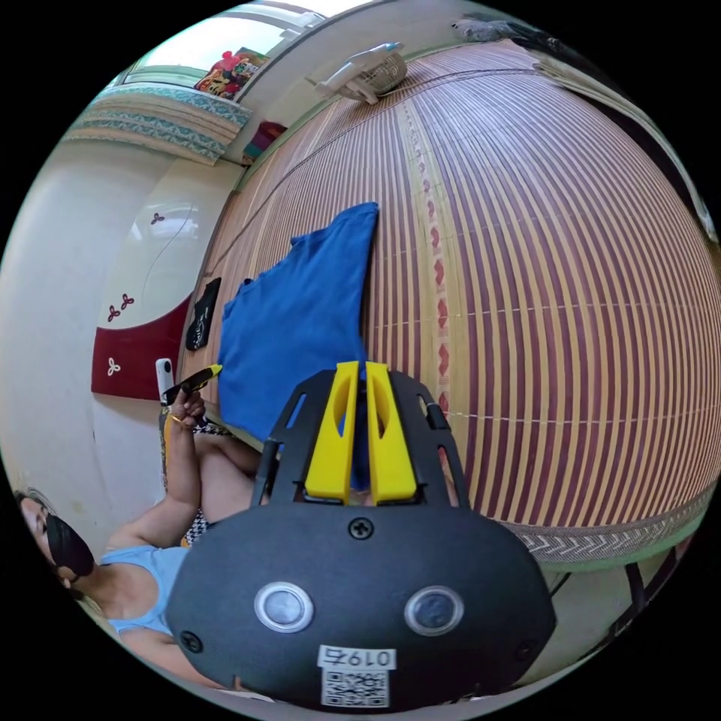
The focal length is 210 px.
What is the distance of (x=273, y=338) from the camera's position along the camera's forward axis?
1.430ft

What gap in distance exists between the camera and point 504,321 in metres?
0.17

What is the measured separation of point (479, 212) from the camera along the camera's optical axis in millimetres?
185

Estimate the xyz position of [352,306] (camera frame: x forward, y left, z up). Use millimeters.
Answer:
(273, 9, 80)

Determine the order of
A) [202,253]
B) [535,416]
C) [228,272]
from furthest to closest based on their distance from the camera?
[202,253] → [228,272] → [535,416]

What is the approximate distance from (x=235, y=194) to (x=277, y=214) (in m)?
1.72

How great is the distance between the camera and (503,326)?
0.17m

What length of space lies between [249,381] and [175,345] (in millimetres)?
1329

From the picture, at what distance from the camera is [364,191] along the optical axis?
12.51 inches

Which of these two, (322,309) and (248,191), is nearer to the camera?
(322,309)

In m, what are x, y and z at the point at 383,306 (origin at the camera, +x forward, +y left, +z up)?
(0.274, -0.032, 0.079)

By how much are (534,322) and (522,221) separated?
0.12 meters

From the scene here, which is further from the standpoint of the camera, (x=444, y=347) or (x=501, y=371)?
(x=444, y=347)

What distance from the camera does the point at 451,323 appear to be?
20.9cm

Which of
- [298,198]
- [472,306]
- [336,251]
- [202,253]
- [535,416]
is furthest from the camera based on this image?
[202,253]

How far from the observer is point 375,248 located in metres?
0.29

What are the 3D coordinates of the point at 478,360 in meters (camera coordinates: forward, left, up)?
(0.187, -0.116, 0.006)

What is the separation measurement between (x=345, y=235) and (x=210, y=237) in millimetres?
1873

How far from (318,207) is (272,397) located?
0.45 meters

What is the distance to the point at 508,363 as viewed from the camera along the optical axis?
16.6 cm

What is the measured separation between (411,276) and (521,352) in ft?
0.52

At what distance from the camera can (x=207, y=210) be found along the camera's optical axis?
1279 millimetres

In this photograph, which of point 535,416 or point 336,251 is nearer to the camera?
point 535,416
